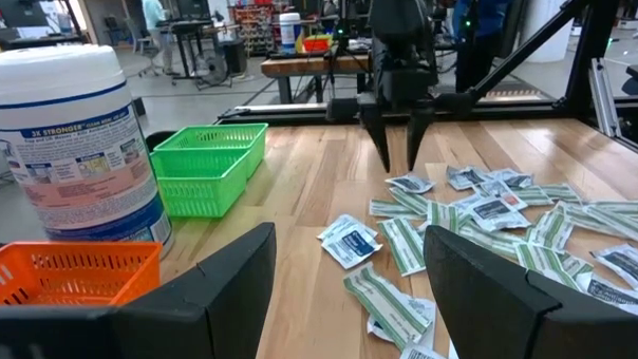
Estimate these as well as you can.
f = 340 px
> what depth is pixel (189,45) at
4.46 m
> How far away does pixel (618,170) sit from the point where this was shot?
0.48 m
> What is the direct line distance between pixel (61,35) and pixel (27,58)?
4.33 m
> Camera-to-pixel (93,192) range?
0.30 m
